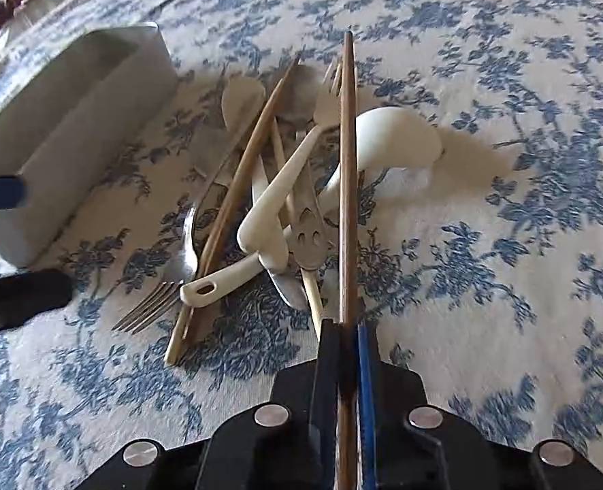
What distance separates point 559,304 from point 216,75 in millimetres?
294

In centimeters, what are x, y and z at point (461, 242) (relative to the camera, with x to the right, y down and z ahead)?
(7.7, -0.1, 19.4)

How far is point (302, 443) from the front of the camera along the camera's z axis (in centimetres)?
7.2

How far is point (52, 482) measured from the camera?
16.0 centimetres

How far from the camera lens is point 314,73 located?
290 millimetres

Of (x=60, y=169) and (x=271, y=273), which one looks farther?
(x=60, y=169)

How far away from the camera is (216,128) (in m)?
0.28

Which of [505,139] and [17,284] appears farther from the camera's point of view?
[505,139]

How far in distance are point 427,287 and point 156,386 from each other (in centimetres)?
13.5

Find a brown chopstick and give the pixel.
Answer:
(347, 194)

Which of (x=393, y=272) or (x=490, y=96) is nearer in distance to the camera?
(x=393, y=272)

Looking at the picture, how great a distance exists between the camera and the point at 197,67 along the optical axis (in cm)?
33.4

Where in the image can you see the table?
(589, 194)

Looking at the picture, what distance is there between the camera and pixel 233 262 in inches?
8.40

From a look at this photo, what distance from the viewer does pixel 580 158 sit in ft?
0.68

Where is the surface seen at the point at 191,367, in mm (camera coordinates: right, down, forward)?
(-52, 57, 184)

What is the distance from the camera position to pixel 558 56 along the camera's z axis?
26.7cm

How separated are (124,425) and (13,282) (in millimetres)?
89

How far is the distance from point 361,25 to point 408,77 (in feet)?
0.31
